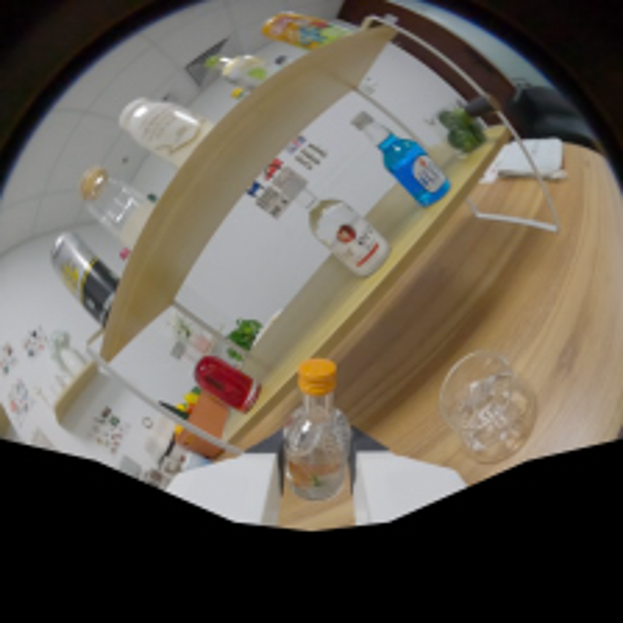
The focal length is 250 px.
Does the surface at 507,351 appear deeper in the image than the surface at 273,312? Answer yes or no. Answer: no
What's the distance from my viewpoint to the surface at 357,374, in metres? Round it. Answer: 0.40 m
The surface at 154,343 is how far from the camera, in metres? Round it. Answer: 1.20 m
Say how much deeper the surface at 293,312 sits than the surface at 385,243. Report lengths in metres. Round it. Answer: 0.14 m
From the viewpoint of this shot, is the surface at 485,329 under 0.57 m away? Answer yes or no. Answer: yes
